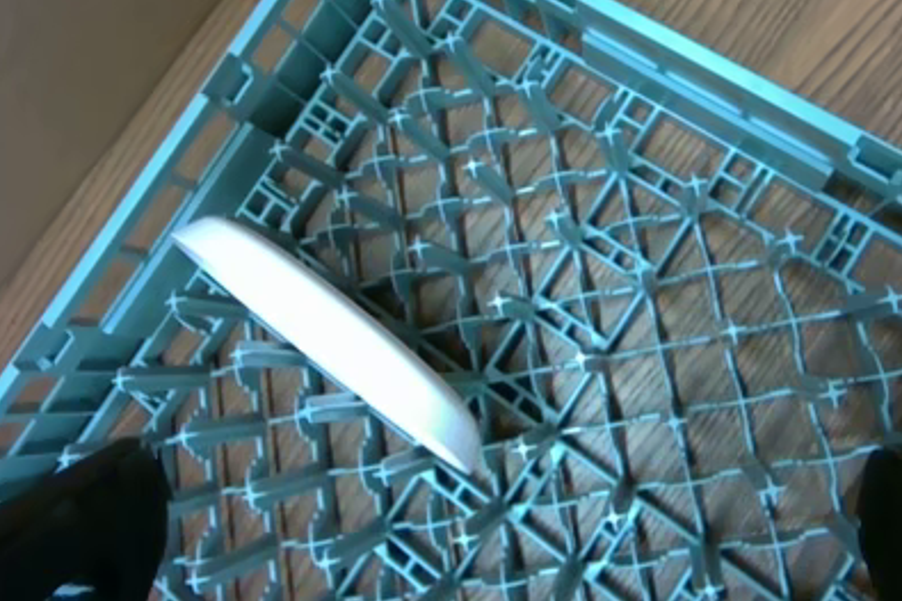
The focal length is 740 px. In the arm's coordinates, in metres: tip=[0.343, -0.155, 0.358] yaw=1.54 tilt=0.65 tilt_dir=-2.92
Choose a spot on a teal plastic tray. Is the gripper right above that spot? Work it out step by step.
Teal plastic tray: at (713, 300)
Where the gripper would land: (627, 386)
Error right in the image: about 0.051 m
Error up in the image: about 0.051 m
Image right, in the arm's axes = (cos(yaw), sin(yaw)) = (cos(1.54), sin(1.54)) = (0.031, 1.000)
Image up, in the arm's axes = (-sin(yaw), cos(yaw)) = (-1.000, 0.031)
Move = error right * image right + error up * image up = 0.051 * (0.031, 1.000) + 0.051 * (-1.000, 0.031) = (-0.049, 0.053) m
Target = tip + move = (0.343, -0.155) + (-0.049, 0.053) = (0.294, -0.102) m
Length of the move = sqrt((-0.049)^2 + 0.053^2) = 0.072 m
Lined up (within 0.02 m)? 0.072 >= 0.02, so no
